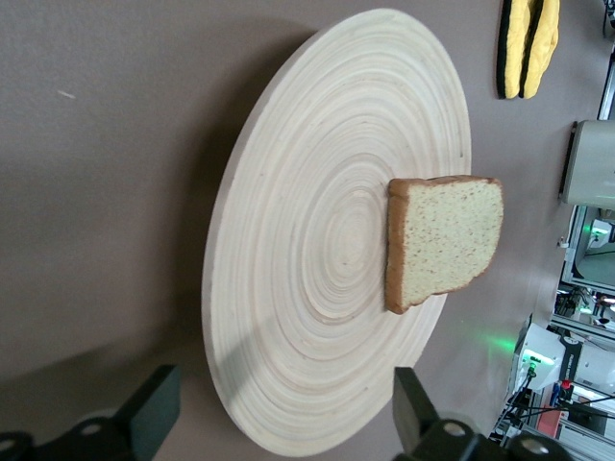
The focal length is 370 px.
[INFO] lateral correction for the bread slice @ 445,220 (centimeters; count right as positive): 12.8
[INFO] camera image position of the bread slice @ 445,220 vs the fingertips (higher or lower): higher
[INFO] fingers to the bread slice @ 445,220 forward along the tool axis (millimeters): 166
